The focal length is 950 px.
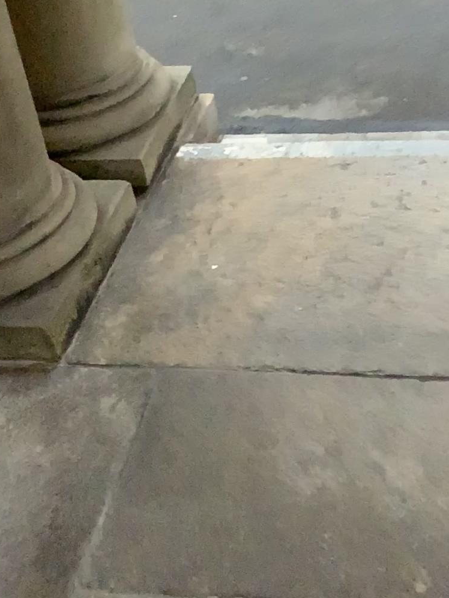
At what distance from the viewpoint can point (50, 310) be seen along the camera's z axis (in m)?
2.06

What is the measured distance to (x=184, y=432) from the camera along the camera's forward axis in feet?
6.05

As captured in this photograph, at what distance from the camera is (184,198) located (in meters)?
2.52

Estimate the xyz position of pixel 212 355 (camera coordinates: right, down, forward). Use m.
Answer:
(-0.03, 0.12, 2.00)

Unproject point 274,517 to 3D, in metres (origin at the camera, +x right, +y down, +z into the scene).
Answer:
(0.09, 0.37, 1.65)

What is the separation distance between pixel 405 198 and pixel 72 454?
1063 millimetres

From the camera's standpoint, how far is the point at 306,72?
3.47m

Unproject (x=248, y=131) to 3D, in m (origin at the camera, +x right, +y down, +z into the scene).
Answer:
(0.08, -0.56, 3.15)

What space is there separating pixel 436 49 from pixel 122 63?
1474 mm

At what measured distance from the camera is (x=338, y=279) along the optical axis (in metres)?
2.14

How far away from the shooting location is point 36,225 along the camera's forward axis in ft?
6.80

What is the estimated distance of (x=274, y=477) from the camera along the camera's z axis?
172cm

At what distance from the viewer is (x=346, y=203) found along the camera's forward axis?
2390 mm

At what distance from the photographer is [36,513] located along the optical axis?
1.73 m
